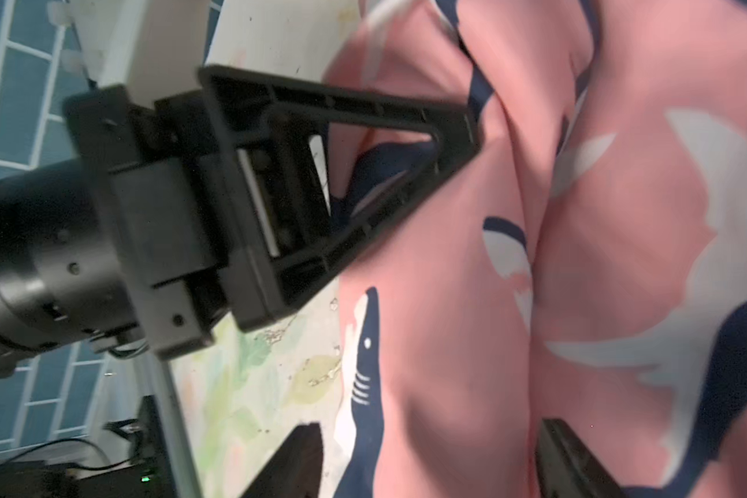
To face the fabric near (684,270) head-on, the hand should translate 0.08 metres to the right and 0.02 metres up.
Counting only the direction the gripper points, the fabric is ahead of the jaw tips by 0.03 metres.
